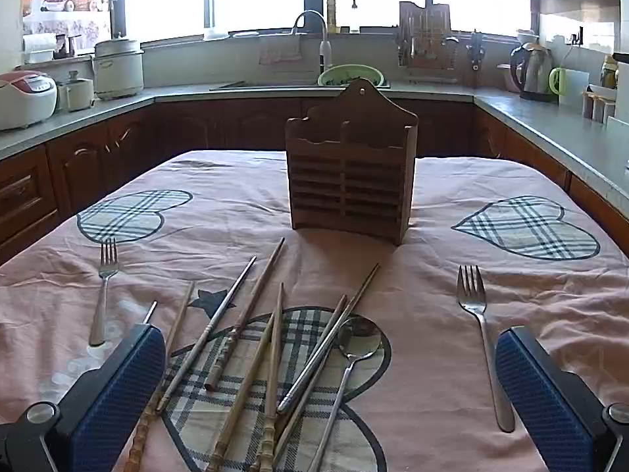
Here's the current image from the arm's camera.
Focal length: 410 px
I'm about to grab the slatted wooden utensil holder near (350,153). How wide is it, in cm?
14.1 centimeters

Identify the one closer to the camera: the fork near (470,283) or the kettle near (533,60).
the fork

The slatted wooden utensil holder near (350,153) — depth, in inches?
16.7 inches

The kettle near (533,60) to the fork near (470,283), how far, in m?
1.395 meters

